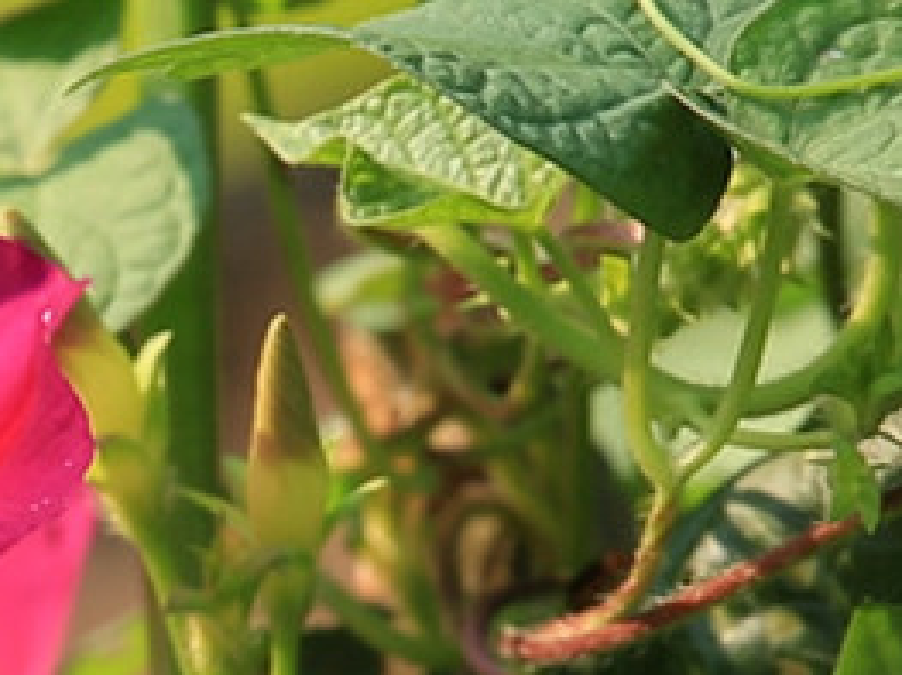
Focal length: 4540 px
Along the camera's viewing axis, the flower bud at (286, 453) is 333 millimetres out.
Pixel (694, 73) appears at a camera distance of 290 millimetres.
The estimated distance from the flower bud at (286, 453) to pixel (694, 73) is 53 millimetres.
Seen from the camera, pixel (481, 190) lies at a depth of 298 millimetres.
